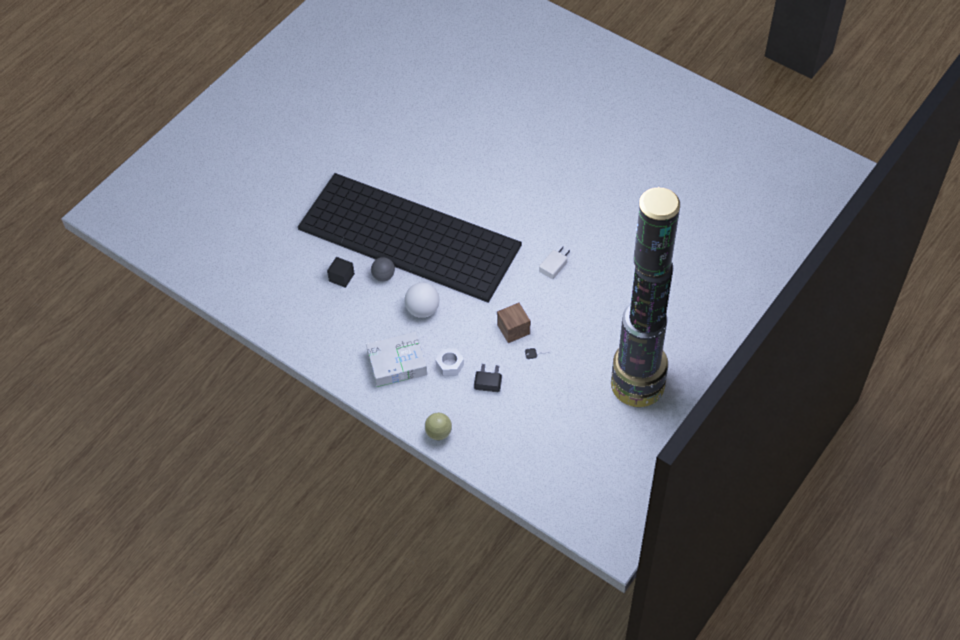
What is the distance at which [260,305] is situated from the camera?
2354 mm

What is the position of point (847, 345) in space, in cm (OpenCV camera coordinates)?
(63.1, 4.4, 246.9)

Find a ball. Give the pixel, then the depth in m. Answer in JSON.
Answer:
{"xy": [382, 269], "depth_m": 2.345}

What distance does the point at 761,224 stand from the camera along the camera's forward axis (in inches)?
95.50

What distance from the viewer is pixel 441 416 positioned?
218.2cm

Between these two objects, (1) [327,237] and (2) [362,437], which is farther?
(2) [362,437]

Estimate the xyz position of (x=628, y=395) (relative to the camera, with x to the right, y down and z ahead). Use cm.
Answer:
(22.8, 11.6, 220.7)

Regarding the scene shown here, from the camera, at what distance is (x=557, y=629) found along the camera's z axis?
277.7 cm

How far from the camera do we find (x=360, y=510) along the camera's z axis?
9.607 feet

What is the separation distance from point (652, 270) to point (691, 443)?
0.306 m

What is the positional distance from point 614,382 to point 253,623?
0.999m

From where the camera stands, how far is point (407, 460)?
2.990 metres

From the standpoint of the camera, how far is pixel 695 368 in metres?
2.269

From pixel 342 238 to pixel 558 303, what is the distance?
1.249 ft

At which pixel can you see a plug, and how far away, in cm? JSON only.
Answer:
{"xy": [553, 263], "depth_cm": 236.7}

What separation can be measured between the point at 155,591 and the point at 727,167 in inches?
54.34

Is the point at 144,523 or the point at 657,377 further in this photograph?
the point at 144,523

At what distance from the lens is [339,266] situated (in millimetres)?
2355

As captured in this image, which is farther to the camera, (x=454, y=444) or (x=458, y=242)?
(x=458, y=242)
